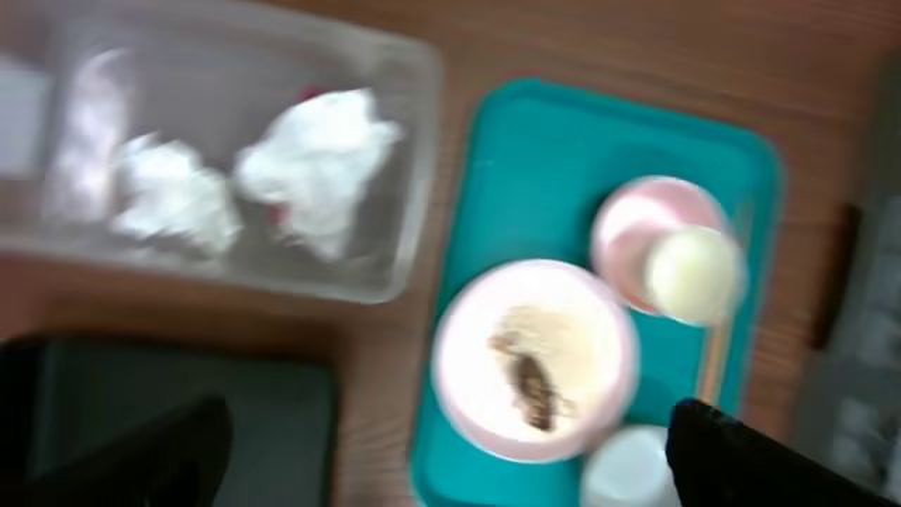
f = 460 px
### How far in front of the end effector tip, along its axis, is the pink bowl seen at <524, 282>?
29.7 centimetres ahead.

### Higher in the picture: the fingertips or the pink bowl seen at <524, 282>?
The pink bowl seen at <524, 282> is higher in the picture.

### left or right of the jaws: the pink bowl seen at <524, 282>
That's right.

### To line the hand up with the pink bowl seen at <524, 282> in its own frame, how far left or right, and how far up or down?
It's 6.6 centimetres to the right and 13.6 centimetres down in the gripper's frame.

